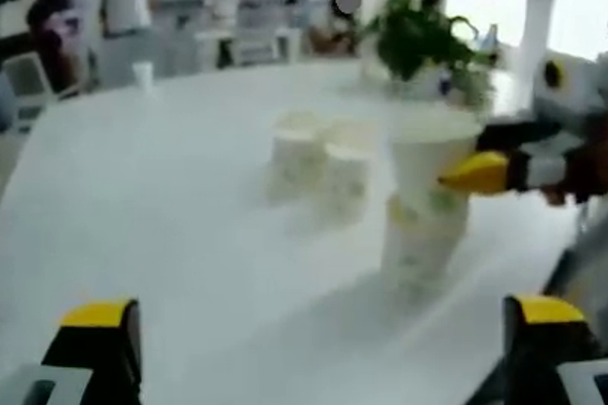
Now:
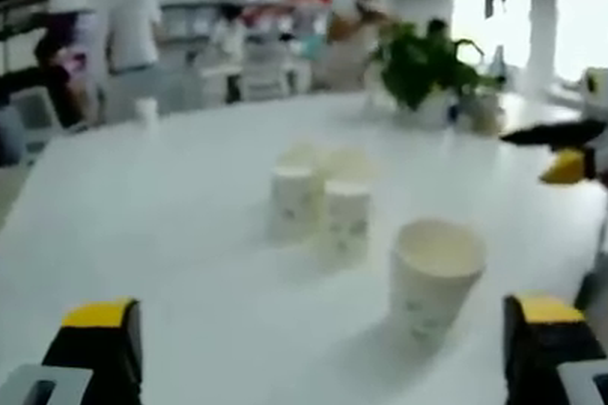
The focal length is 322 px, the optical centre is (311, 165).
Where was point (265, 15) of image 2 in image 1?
out of view
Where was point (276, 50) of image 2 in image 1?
[269, 16]
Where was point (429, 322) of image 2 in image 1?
[420, 275]
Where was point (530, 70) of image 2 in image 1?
[523, 50]
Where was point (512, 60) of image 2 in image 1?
[505, 39]
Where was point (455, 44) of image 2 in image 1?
[449, 21]
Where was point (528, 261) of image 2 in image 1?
[511, 230]
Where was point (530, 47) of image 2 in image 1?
[524, 28]
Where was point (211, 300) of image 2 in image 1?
[218, 255]
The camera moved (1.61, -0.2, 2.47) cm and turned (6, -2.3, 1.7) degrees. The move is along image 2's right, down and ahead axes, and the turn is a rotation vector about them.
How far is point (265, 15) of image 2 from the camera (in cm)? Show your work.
Same point in image 1: out of view, so can't triangulate
Depth ≈ 524.9 cm
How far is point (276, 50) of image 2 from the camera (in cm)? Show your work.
Same point in image 1: (269, 16)
Lens distortion: too large to triangulate
Depth ≈ 320.3 cm
